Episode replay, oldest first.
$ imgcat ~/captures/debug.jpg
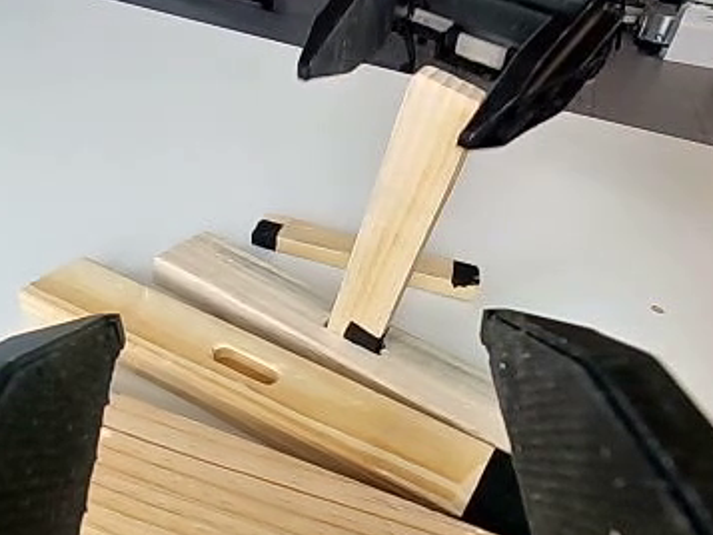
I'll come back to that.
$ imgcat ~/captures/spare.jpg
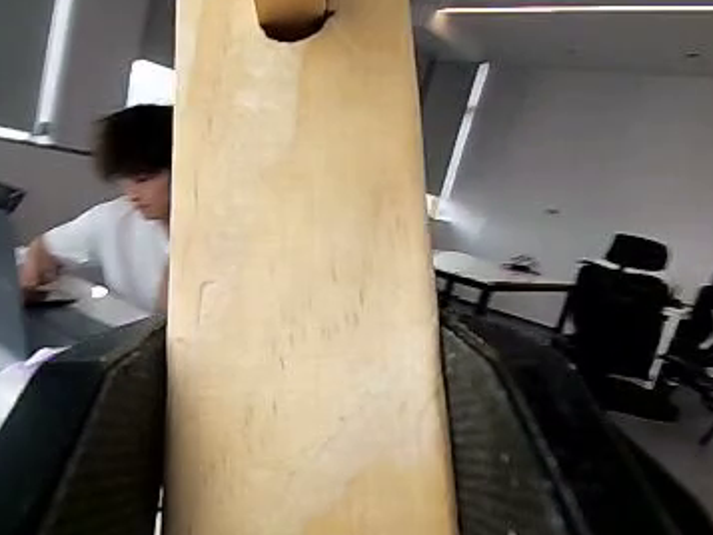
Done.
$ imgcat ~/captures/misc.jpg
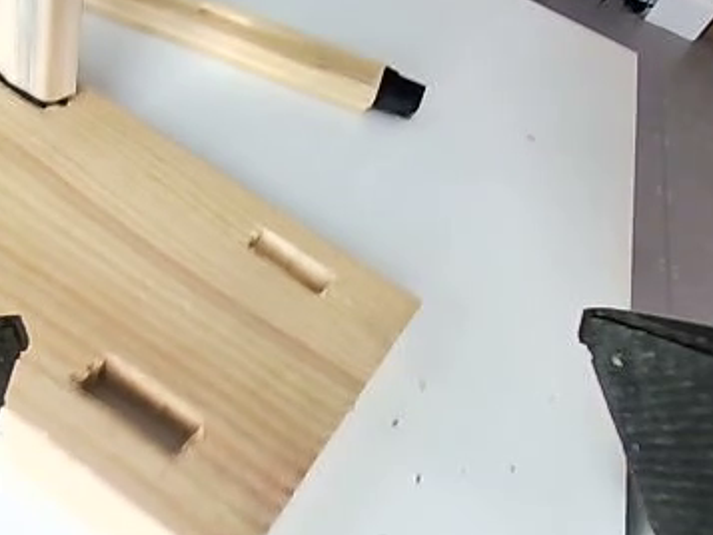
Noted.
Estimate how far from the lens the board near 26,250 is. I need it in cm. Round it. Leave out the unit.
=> 19
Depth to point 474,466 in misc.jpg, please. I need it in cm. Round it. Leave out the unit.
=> 23
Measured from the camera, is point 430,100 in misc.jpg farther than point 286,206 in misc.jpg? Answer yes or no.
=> Yes.
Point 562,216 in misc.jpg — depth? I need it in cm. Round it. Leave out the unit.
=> 39
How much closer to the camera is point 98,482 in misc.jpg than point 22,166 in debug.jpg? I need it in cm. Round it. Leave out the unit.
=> 23
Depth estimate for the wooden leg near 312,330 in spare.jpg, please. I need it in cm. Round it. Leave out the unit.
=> 8
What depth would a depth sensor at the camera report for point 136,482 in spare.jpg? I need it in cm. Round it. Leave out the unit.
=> 7
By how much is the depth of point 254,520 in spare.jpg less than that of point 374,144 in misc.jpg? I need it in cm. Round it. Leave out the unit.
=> 29
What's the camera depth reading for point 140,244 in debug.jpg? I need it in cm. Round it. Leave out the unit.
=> 34
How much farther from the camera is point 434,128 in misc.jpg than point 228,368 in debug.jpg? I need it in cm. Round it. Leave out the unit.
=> 16
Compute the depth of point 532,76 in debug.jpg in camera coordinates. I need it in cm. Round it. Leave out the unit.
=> 22
